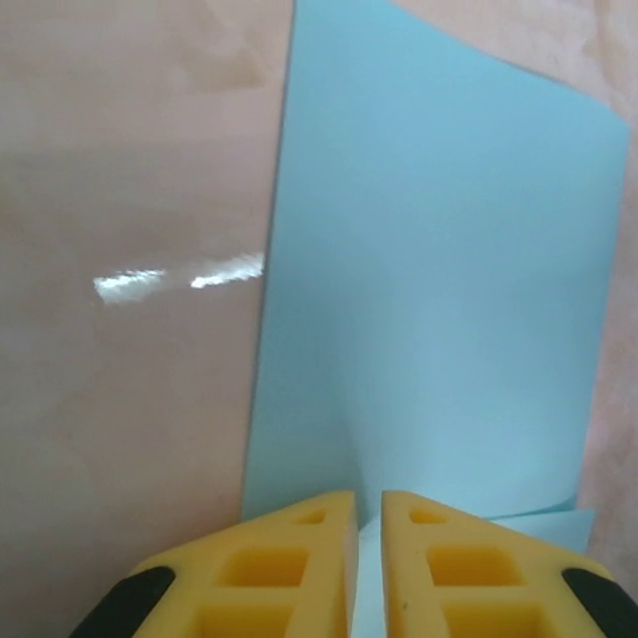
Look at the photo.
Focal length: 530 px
How far left or right of the fingertips is the blue paper at pixel (445, 209)? 0.015 m right
Need depth of the blue paper at pixel (445, 209) from the camera. 0.102 m
Am I supposed to move up or down in my camera frame to point at the blue paper at pixel (445, 209)? Up
